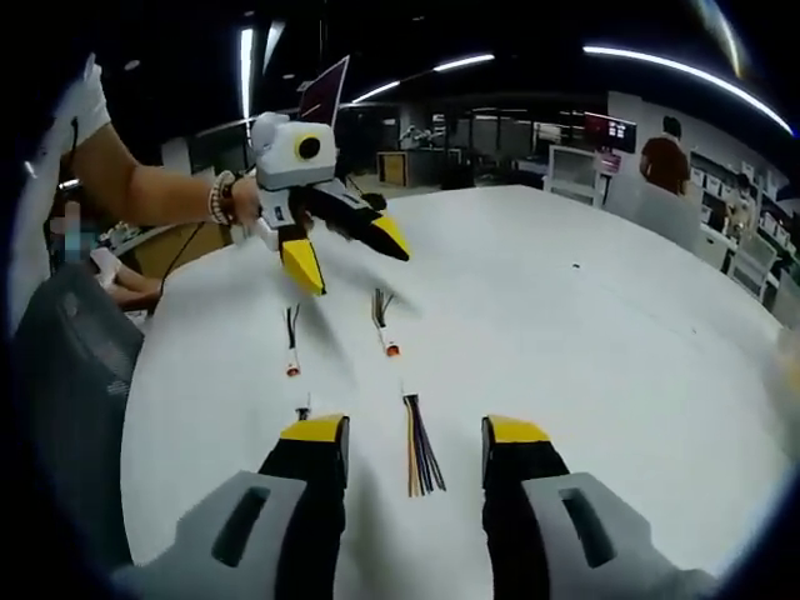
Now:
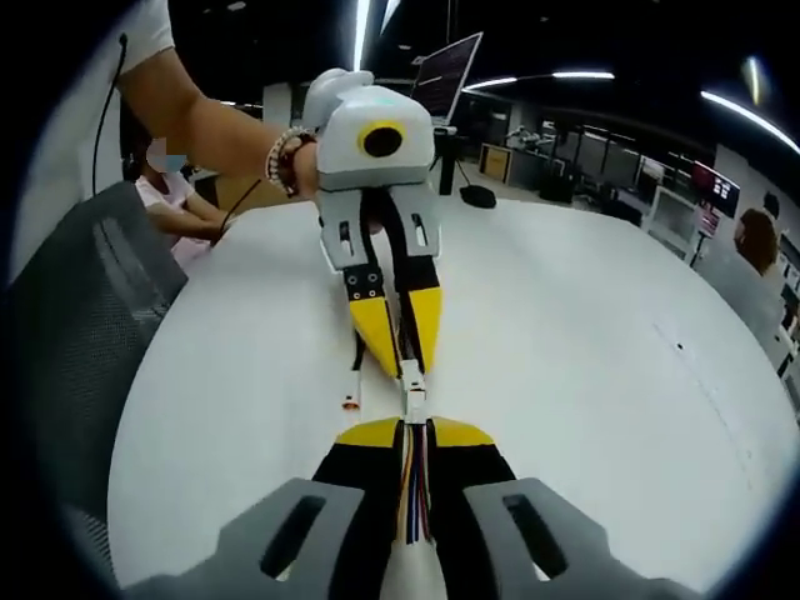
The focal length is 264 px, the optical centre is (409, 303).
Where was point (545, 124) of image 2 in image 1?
[435, 118]
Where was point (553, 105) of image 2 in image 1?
[439, 98]
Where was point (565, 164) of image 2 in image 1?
[461, 151]
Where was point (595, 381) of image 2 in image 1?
[489, 305]
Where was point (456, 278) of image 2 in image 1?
[358, 267]
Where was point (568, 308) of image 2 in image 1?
[456, 263]
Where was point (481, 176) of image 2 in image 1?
[382, 185]
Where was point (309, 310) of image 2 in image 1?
[250, 321]
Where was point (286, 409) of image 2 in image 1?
[251, 388]
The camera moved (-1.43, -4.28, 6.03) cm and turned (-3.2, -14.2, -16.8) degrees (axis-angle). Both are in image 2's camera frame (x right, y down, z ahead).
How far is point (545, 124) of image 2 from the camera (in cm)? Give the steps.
Match in image 1: (435, 118)
Lens distortion: too large to triangulate
Depth ≈ 376.0 cm
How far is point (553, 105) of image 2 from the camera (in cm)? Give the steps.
Match in image 1: (439, 98)
Lens distortion: too large to triangulate
Depth ≈ 348.6 cm
